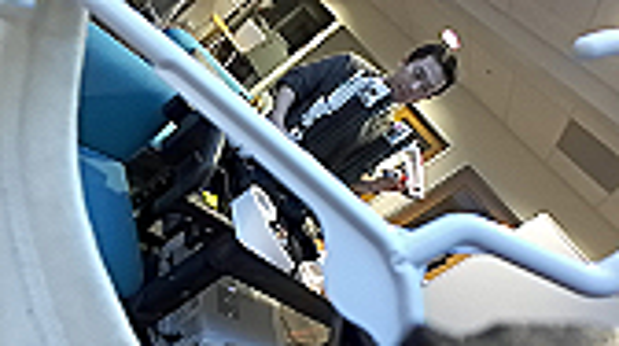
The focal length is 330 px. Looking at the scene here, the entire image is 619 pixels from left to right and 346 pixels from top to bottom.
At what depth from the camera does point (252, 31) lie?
3770 mm

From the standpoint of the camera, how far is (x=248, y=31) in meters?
3.779
